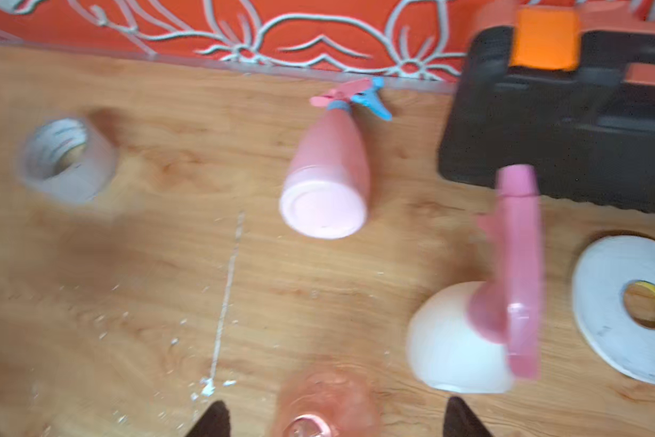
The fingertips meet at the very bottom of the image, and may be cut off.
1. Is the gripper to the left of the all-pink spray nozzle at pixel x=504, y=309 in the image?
Yes
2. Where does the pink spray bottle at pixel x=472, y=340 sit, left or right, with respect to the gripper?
Right
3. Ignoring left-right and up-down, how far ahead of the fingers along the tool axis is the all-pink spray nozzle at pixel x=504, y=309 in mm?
65 mm
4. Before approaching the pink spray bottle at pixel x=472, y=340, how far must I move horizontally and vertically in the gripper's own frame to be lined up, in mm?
Right 81 mm / down 74 mm
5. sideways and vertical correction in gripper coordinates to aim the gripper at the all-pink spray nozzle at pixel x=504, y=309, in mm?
Right 74 mm / down 20 mm
